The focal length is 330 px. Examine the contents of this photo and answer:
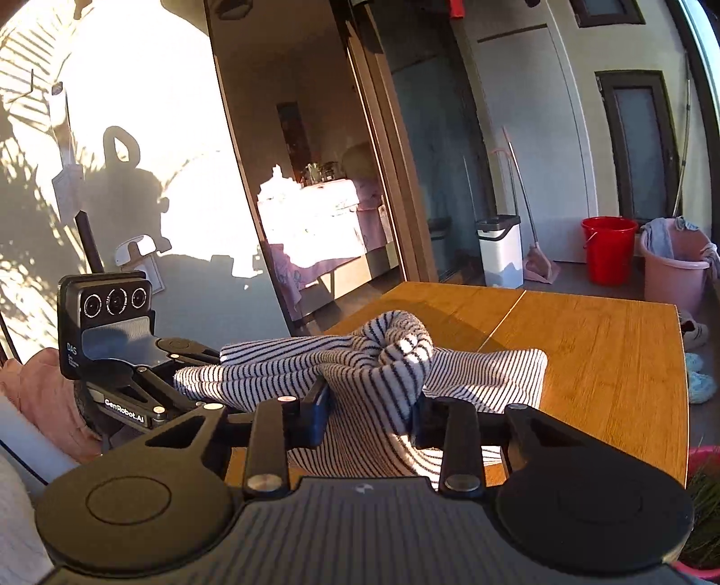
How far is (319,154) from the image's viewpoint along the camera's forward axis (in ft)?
6.943

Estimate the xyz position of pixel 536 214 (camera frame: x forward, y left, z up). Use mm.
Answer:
(1864, -1087, 579)

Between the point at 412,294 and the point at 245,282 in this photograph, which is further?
the point at 245,282

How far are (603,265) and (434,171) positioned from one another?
126.7 cm

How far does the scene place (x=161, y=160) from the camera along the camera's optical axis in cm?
69.6

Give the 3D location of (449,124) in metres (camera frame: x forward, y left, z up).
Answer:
(1.934, -0.563, 1.198)

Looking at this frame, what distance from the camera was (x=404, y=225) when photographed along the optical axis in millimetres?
1557

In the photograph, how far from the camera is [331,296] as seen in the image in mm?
2017

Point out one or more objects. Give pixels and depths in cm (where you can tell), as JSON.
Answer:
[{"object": "pink basin", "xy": [675, 269]}, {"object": "striped garment", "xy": [486, 373]}, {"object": "red bucket", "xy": [607, 248], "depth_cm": 137.1}, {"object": "white bin", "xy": [500, 251], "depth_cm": 163.1}]

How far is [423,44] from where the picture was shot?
176.4cm

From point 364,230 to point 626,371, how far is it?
1.887 metres

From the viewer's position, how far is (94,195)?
585 mm

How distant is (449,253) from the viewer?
6.318 ft

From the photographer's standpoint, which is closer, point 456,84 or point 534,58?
point 534,58

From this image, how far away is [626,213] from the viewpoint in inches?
57.60

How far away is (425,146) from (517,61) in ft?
2.995

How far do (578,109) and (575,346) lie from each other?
1843mm

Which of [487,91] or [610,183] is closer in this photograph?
[610,183]
